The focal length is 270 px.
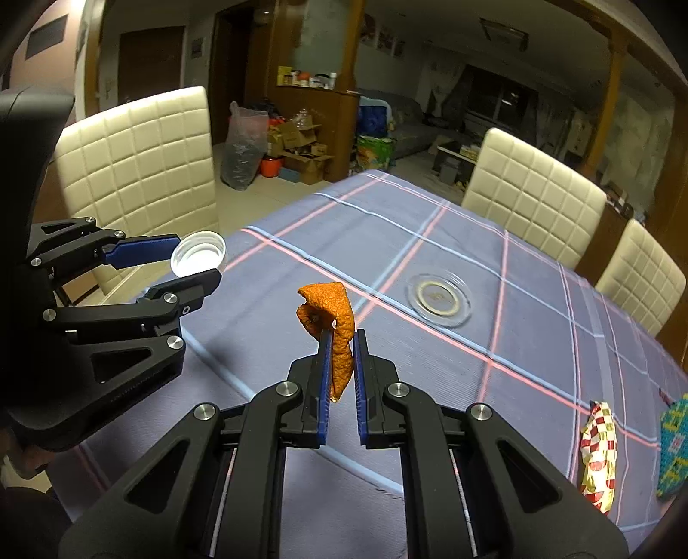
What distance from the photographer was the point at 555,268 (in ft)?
1.42

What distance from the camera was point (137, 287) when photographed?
456 mm

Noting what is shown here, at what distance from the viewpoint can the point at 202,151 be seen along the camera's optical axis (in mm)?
526

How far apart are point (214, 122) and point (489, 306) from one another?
12.373ft

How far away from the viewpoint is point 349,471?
0.16 m

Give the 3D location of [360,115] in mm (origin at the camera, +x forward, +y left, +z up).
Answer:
(2354, -176, 1637)

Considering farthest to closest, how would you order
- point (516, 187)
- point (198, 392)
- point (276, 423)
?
point (516, 187), point (198, 392), point (276, 423)

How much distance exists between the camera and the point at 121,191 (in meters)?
0.41

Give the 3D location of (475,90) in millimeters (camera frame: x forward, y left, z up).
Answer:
(4062, -2793, 3911)

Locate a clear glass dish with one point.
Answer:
[439, 299]

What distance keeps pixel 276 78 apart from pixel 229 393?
2.80 meters

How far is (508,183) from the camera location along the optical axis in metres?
0.56

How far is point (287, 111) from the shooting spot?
215.4 cm

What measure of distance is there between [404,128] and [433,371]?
4.14 m

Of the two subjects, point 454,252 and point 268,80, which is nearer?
point 454,252

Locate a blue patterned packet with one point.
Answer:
[675,447]

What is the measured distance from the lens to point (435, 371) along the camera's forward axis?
23.4 cm

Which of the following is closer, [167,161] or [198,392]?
[198,392]

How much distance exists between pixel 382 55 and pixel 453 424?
4.69 meters

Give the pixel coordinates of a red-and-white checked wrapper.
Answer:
(598, 452)
